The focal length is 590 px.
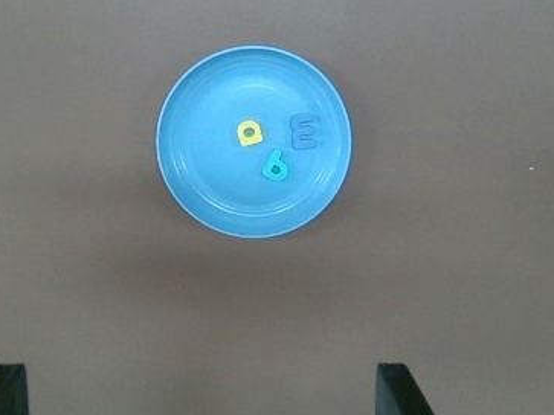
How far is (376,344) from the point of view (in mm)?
690

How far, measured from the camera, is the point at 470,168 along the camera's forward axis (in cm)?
63.9

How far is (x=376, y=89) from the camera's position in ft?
2.005

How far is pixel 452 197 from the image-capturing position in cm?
64.7

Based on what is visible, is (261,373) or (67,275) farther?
(261,373)

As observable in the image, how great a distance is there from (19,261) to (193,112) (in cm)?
25.9

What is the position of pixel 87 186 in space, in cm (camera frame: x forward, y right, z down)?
(62.6, -20.4, -2.2)

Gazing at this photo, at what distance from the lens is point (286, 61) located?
1.912ft

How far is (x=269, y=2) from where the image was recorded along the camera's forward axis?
1.908ft

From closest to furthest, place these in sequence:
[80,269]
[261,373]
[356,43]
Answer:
1. [356,43]
2. [80,269]
3. [261,373]

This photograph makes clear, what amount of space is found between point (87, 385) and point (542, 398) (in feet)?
1.722

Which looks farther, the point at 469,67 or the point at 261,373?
the point at 261,373

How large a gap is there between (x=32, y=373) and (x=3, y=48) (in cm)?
36.9

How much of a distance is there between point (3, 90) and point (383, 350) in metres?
0.504

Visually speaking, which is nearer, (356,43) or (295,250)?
(356,43)

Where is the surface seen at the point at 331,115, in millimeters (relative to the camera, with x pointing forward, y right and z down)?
(600, 55, -94)

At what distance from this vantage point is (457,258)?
666 millimetres

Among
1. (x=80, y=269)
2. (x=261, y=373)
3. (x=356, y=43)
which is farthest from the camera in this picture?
(x=261, y=373)

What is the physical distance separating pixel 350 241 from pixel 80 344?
1.071 feet

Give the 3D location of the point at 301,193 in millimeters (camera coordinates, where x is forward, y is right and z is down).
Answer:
(623, 25, -16)

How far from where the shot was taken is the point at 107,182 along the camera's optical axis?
0.625 metres

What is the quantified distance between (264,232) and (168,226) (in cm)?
10.7

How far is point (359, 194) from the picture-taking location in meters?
0.641
